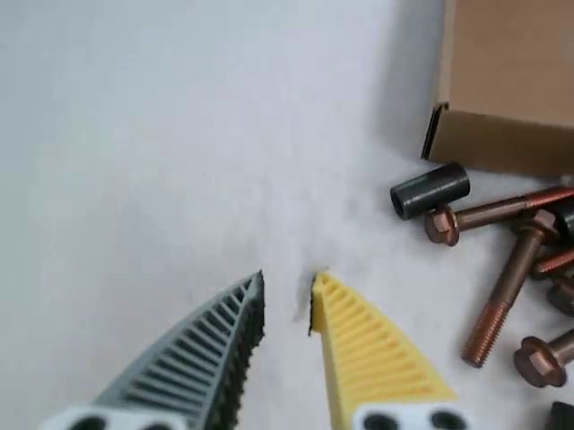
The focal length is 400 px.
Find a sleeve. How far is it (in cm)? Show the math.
Position in the image: (430, 191)
Edge pixels: (394, 206), (467, 175)
Size in pixels = sqrt((467 - 394)^2 + (206 - 175)^2) = 79 px
Real size: about 3.8 cm
Distance = focal length * real size / size in pixels = 400 * 3.8 / 79 = 19.2 cm
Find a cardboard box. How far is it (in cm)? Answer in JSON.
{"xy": [510, 81], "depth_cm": 23.5}
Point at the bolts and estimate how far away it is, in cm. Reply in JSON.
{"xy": [505, 287], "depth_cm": 18.0}
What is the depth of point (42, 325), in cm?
22.5
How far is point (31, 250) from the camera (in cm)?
25.2
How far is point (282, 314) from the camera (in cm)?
19.9
